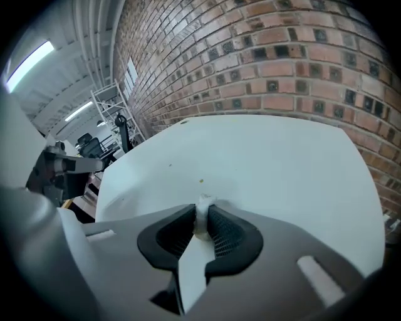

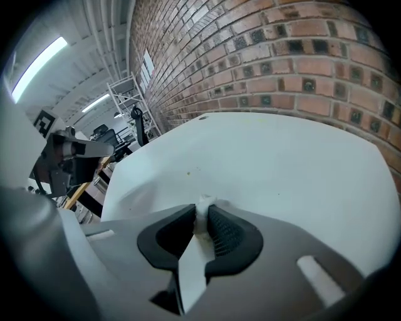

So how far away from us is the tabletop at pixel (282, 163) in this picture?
4.8 inches.
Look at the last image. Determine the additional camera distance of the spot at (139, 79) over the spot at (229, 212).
51.6 inches.
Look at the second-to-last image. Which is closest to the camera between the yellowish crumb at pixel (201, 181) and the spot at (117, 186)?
The yellowish crumb at pixel (201, 181).
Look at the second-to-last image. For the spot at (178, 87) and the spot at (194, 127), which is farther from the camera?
The spot at (178, 87).
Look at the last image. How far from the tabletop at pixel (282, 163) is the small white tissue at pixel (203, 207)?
5.4 inches.
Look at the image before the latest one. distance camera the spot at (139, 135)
88.6 inches.
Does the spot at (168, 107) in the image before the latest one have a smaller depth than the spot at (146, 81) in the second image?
Yes.
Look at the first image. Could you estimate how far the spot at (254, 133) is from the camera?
8.7 inches.
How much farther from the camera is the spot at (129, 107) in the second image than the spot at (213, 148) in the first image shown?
75.3 inches.
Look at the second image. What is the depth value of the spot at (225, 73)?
13.1 inches.
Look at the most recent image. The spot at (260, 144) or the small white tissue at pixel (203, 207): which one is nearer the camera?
The small white tissue at pixel (203, 207).
